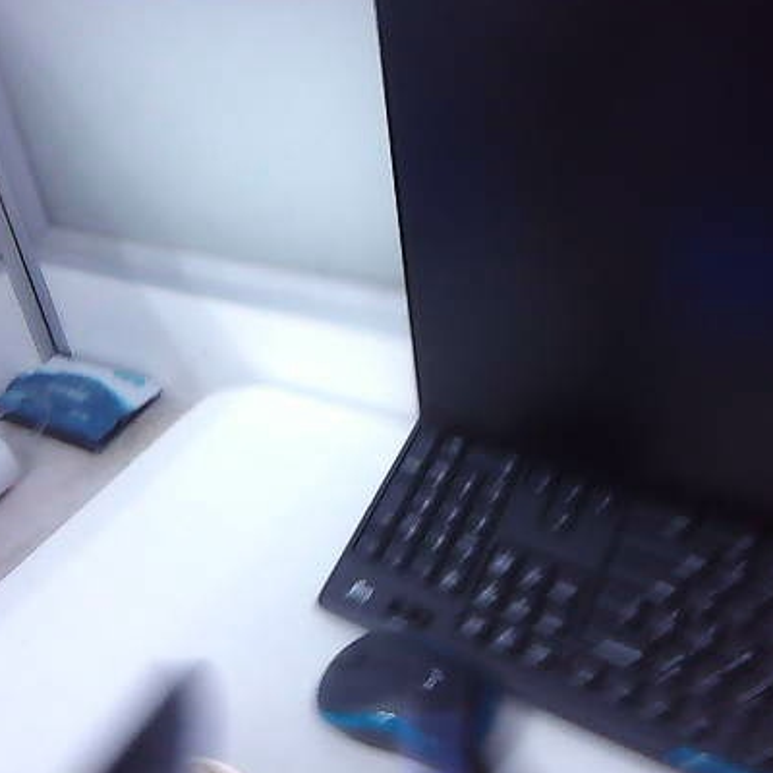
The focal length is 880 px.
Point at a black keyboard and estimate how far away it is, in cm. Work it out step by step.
Position in the image: (772, 667)
Edges: (644, 751), (729, 521)
Size in pixels = √((729 - 644)² + (751 - 521)²) = 245 px
Actual size ≈ 12.9 cm
Depth = focal length × actual size / size in pixels = 880 × 12.9 / 245 = 46.3 cm
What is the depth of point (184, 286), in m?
0.703
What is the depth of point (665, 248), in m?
0.409
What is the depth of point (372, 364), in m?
0.658
